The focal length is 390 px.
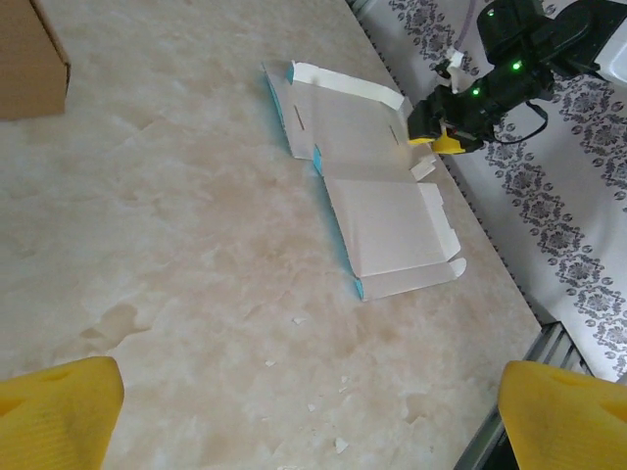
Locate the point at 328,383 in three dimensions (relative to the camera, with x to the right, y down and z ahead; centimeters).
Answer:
(2.0, 13.6, 36.0)

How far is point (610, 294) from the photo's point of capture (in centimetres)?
61.4

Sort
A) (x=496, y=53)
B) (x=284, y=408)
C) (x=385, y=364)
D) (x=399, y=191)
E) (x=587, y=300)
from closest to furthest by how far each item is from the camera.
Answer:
(x=284, y=408) → (x=385, y=364) → (x=496, y=53) → (x=399, y=191) → (x=587, y=300)

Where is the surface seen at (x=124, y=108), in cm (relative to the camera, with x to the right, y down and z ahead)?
(-17.0, -12.1, 35.7)

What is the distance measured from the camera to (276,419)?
1.040 feet

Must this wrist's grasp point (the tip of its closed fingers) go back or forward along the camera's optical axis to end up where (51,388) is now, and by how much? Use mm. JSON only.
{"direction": "back", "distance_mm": 20}

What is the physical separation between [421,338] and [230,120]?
1.099 feet

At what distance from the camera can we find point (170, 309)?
0.305 metres

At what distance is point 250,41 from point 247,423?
17.94 inches

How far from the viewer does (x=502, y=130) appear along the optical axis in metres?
0.668

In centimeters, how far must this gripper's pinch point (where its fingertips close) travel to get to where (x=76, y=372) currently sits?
5.2

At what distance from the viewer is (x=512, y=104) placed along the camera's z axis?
0.473 metres

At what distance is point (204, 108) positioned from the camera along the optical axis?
413 millimetres

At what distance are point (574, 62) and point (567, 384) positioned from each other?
0.455 m

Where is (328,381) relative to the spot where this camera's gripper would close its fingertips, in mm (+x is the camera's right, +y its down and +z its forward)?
(19, 100, 267)

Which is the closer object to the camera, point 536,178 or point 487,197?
point 536,178

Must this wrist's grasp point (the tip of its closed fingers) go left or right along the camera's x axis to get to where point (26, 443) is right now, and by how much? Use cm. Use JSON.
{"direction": "left", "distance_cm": 4.8}

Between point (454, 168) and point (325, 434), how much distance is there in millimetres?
568

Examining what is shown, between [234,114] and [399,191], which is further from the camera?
[399,191]

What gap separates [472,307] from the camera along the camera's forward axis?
547mm

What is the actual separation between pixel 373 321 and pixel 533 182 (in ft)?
1.415

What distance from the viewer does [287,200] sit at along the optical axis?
0.427 meters

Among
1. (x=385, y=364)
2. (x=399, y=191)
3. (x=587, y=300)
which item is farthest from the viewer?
(x=587, y=300)

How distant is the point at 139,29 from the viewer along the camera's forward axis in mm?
406

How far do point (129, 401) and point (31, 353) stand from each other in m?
0.069

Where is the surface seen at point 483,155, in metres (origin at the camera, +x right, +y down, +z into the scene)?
(0.322, -0.152, 0.700)

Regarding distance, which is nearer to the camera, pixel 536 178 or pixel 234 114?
pixel 234 114
